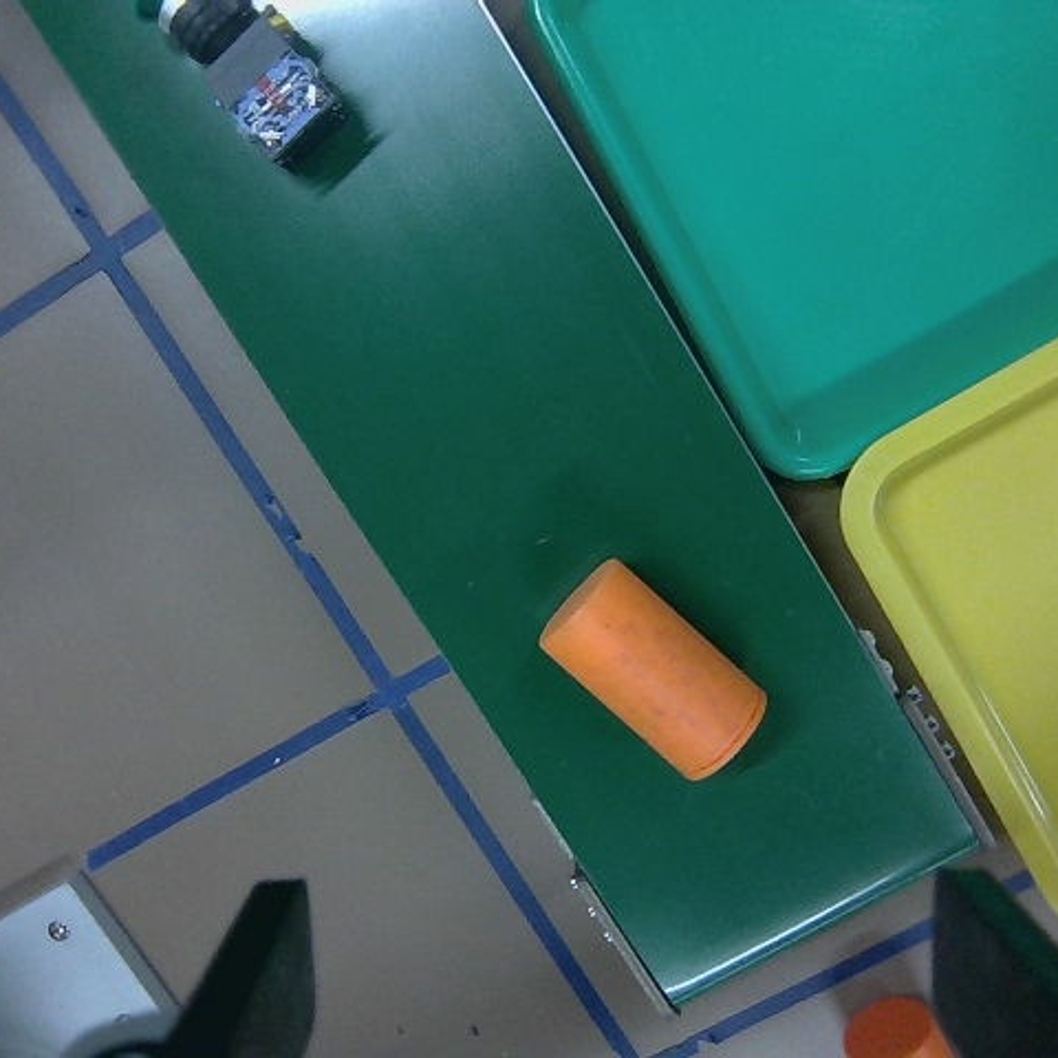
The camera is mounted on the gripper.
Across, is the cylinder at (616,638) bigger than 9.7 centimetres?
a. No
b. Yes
a
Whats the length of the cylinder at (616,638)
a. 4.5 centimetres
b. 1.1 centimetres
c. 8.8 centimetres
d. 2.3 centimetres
c
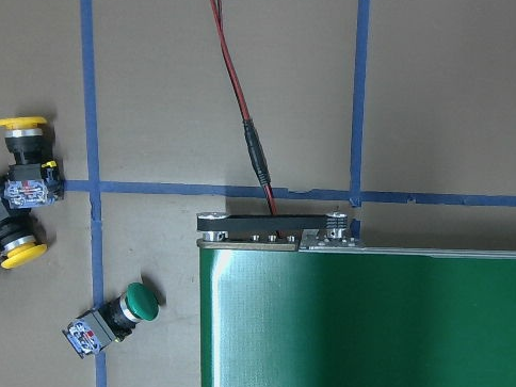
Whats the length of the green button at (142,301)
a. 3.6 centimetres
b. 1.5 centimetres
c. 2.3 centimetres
a
